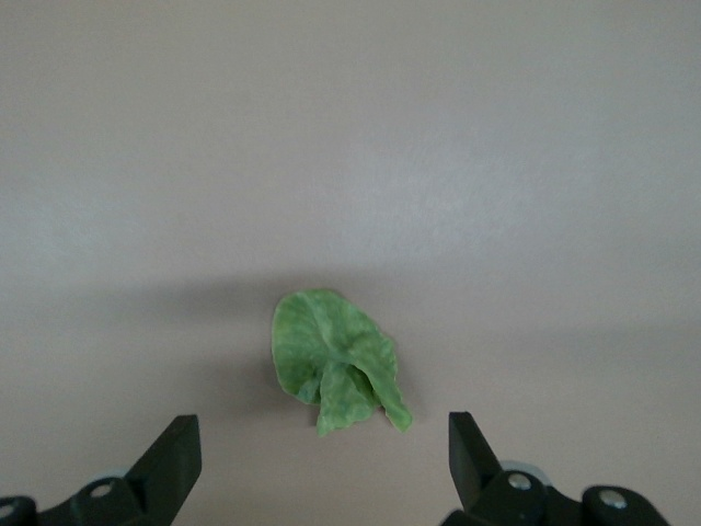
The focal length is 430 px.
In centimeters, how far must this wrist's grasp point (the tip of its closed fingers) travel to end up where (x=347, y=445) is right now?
20.4

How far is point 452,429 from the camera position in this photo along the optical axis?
140 millimetres

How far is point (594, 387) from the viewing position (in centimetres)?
34.0

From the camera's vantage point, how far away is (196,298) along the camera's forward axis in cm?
34.4

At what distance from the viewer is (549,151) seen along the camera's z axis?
1.092 ft

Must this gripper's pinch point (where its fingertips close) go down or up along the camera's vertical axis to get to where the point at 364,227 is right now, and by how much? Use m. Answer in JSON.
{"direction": "up", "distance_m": 0.090}

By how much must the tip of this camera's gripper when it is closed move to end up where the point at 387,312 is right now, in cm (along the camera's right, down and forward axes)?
(3.8, -2.1, 17.8)

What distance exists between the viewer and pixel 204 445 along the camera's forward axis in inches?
13.78

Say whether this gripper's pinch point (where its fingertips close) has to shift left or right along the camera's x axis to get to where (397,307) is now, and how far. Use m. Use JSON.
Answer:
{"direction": "right", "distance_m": 0.046}

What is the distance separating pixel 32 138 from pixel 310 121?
228 mm

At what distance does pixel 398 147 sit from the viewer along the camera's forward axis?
0.335 meters

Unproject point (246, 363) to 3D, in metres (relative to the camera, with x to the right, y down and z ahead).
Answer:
(-0.087, 0.081, 0.346)

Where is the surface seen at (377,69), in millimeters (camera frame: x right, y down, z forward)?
(19, -154, 333)

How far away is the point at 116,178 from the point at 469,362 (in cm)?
32.2

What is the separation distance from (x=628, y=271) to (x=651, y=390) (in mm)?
99

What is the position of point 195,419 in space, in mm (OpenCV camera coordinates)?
(-59, 58, 158)

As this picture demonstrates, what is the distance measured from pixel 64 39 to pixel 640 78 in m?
0.460

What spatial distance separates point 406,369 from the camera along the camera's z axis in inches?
13.53

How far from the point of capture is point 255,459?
350 millimetres

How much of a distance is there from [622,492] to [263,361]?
285 mm

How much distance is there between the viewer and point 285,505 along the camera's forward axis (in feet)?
1.150

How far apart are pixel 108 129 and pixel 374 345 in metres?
0.276
